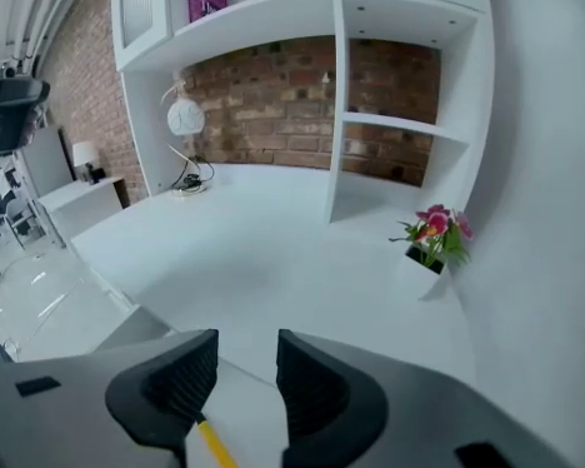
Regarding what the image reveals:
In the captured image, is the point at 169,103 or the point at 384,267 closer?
the point at 384,267

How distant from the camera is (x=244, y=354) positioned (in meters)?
0.207

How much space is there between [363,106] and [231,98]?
50.7cm

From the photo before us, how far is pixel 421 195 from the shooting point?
0.551 meters

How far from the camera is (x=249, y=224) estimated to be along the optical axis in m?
0.478

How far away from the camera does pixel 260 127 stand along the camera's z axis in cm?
70.0

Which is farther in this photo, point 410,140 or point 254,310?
point 410,140

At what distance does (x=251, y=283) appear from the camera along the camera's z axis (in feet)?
1.025

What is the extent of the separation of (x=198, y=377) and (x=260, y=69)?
2.806 feet

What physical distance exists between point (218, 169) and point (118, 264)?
583 millimetres

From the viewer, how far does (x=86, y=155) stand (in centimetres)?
86.0

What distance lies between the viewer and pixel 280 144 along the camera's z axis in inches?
28.33

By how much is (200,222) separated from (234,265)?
0.223 metres

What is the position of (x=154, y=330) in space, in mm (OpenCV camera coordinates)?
(-305, 224, 323)

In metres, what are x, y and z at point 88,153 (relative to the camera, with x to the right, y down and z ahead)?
(-1.537, -0.667, 0.866)

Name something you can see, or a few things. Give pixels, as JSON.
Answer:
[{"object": "screwdriver", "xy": [216, 449]}]

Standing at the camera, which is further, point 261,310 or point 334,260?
point 334,260

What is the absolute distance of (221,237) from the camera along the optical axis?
1.400 ft
